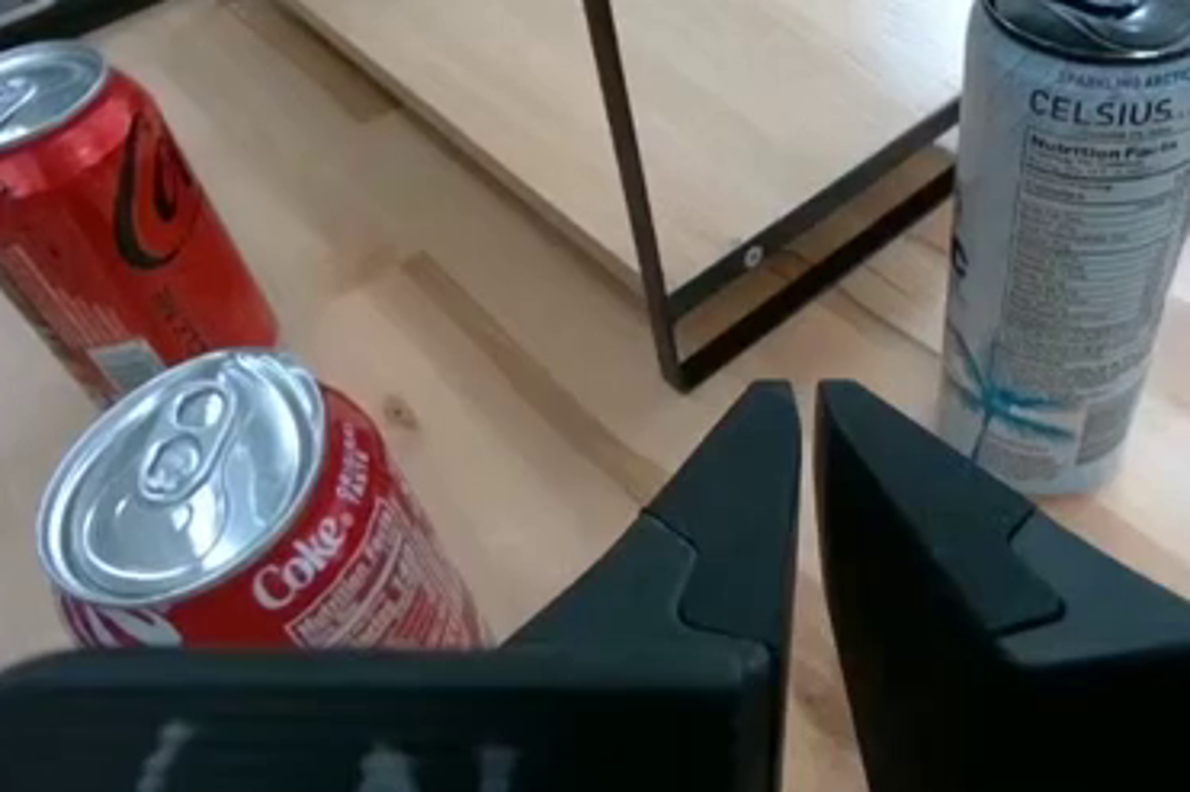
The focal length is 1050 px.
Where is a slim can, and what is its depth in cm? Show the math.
Location: (1108, 4)
Opposite edges: (958, 190), (1186, 228)
Size in the image = sqrt((1186 - 958)**2 + (228 - 190)**2) = 231 px
Actual size ~ 5.1 cm
Depth = focal length * actual size / size in the image = 1050 * 5.1 / 231 = 23.2 cm
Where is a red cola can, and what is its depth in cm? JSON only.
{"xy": [232, 524], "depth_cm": 18.6}
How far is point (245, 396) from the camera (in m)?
0.203
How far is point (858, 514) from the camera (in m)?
0.083
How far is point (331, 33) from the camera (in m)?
0.465
